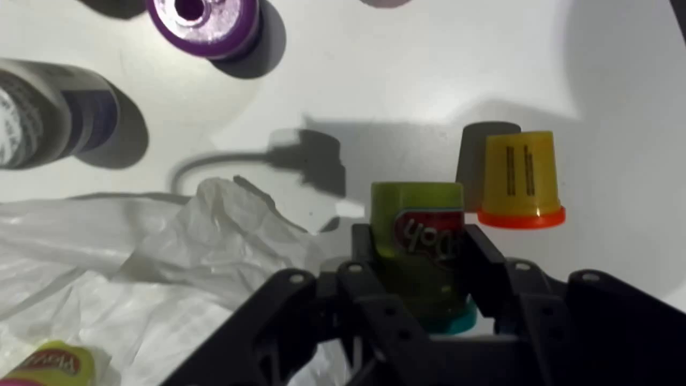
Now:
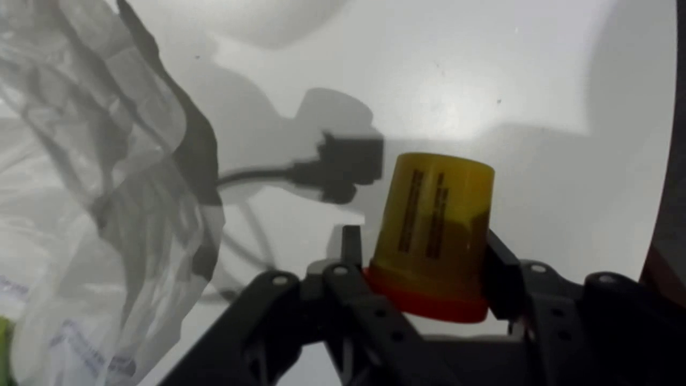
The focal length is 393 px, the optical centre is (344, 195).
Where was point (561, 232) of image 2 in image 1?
[639, 275]
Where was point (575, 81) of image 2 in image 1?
[626, 154]
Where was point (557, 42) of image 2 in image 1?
[604, 128]
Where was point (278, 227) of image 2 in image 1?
hidden
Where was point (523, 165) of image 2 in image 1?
[596, 230]
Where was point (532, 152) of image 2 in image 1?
[601, 217]
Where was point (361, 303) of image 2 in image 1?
on the gripper
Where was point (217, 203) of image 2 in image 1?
hidden
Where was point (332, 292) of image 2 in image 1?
on the gripper
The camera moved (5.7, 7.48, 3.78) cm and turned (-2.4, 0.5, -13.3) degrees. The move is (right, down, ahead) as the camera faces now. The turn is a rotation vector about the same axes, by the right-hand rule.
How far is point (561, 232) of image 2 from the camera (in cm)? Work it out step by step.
Match in image 1: (639, 275)
Lens distortion: small
With the camera's turn undone = (639, 275) rotated by (2.4, -0.5, 13.3) degrees = (607, 322)
Parallax in y = 322 - 232 = 90 px
Pixels from centre = 322 - 195 = 127 px
Depth = (focal length · move down - pixels from centre · move ahead) / parallax = (393 · 7.48 - 127 · 3.78) / 90 = (2939.64 - 480.06) / 90 = 2459.58 / 90 = 27.3 cm
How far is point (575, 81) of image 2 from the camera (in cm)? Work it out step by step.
Match in image 1: (626, 154)
Lens distortion: small
With the camera's turn undone = (626, 154) rotated by (2.4, -0.5, 13.3) degrees = (625, 203)
Parallax in y = 203 - 81 = 122 px
Pixels from centre = 203 - 195 = 8 px
Depth = (focal length · move down - pixels from centre · move ahead) / parallax = (393 · 7.48 - 8 · 3.78) / 122 = (2939.64 - 30.24) / 122 = 2909.4 / 122 = 23.8 cm
